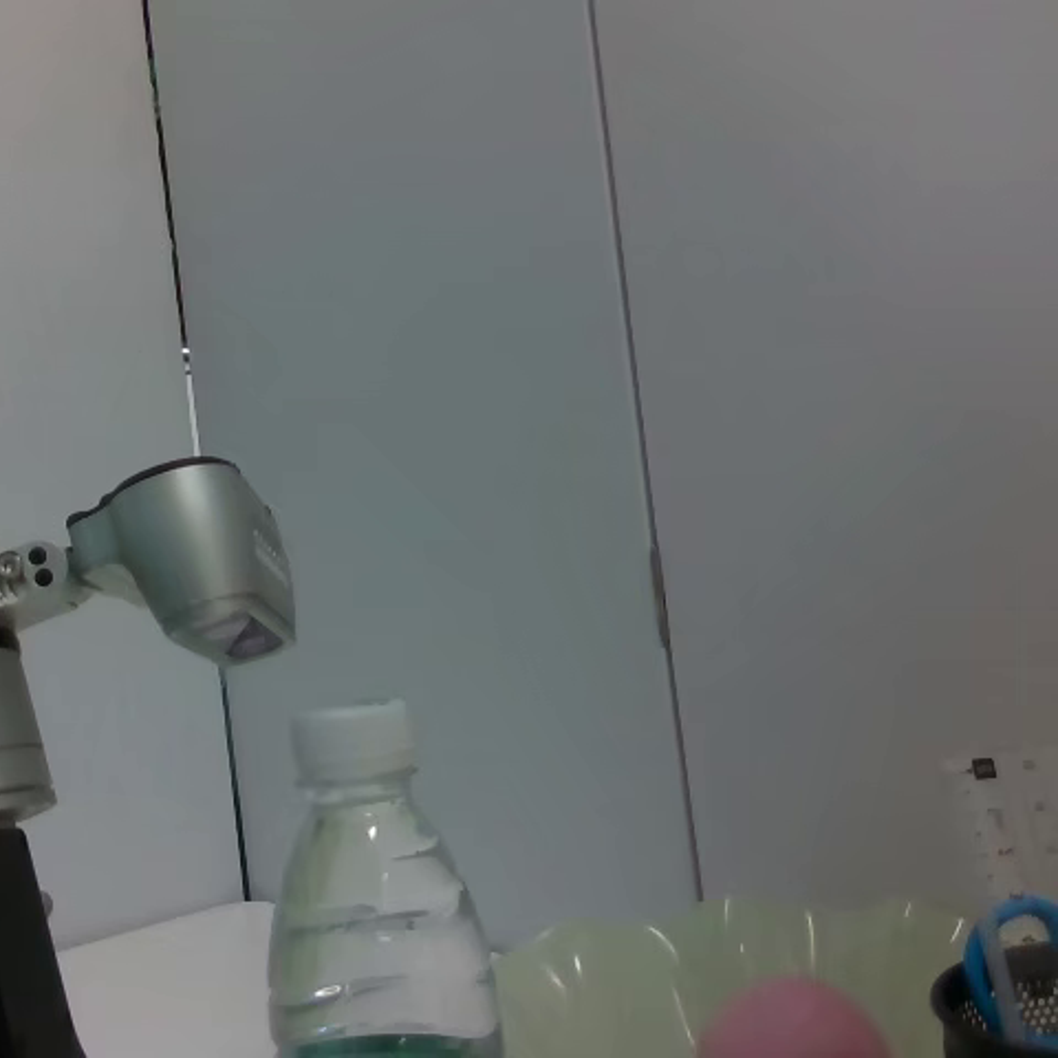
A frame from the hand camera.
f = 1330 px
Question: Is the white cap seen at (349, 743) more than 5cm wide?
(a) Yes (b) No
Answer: (b)

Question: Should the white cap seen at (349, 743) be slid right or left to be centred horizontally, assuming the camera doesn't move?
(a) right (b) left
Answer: (a)

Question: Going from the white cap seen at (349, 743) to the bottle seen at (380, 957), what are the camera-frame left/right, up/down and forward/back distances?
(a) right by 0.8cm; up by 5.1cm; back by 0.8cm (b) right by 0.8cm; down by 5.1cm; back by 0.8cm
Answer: (b)

